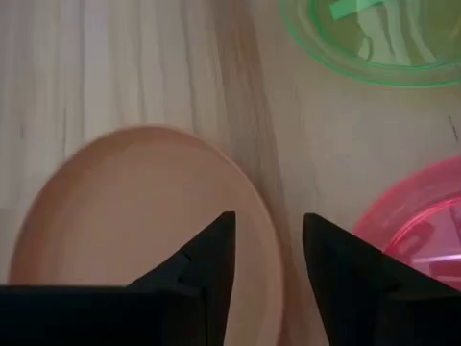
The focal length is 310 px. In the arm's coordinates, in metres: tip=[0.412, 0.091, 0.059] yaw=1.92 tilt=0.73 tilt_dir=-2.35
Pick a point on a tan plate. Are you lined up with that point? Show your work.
Tan plate: pixel (143, 187)
Spot straight below the gripper: (310, 244)
Error right in the picture ≈ -0.108 m
Error up in the picture ≈ 0.040 m
Picture right, in the arm's axes = (cos(yaw), sin(yaw)) = (cos(1.92), sin(1.92)) = (-0.342, 0.940)
Picture up, in the arm's axes = (-sin(yaw), cos(yaw)) = (-0.940, -0.342)
Move = error right · picture right + error up · picture up = -0.108 · (-0.342, 0.940) + 0.040 · (-0.940, -0.342) = (-0.001, -0.115) m
Goal = tip + move = (0.412, 0.091) + (-0.001, -0.115) = (0.411, -0.024) m
Length of the move = √((-0.001)² + (-0.115)²) = 0.115 m
Lined up (within 0.02 m)? 0.115 ≥ 0.02, so no
